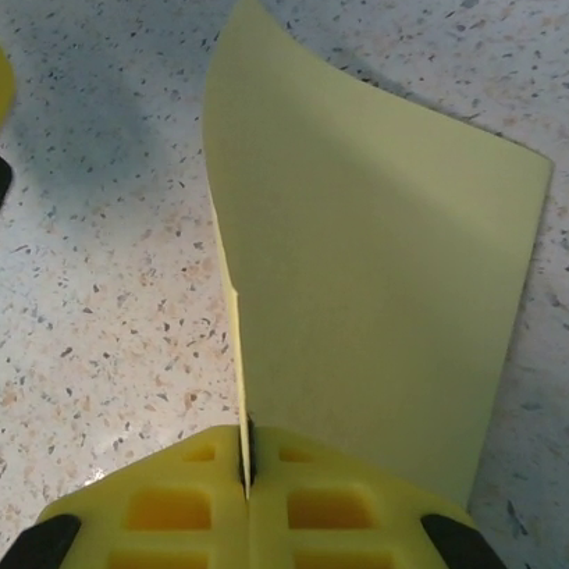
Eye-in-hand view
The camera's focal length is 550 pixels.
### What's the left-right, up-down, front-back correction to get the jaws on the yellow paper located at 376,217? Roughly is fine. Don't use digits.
Three centimetres to the right, then two centimetres up, then seven centimetres forward.

